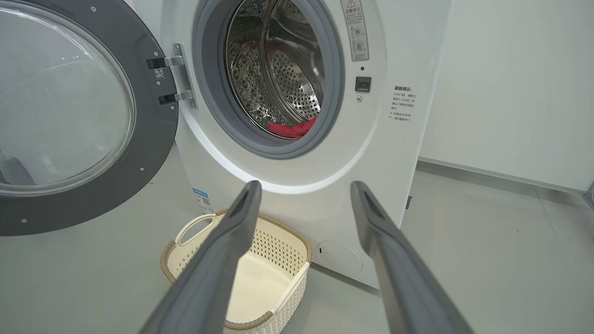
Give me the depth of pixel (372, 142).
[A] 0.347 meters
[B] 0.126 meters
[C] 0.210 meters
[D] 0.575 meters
A
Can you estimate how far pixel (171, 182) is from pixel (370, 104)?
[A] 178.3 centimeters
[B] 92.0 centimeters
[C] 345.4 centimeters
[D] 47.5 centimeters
B
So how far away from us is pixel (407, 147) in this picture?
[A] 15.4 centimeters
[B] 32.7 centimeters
B
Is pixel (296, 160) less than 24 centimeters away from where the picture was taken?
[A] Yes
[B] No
B
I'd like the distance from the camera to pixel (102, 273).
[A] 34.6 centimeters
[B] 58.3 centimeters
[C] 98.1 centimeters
B
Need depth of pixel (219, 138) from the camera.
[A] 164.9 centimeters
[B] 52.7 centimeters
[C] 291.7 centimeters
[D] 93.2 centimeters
B
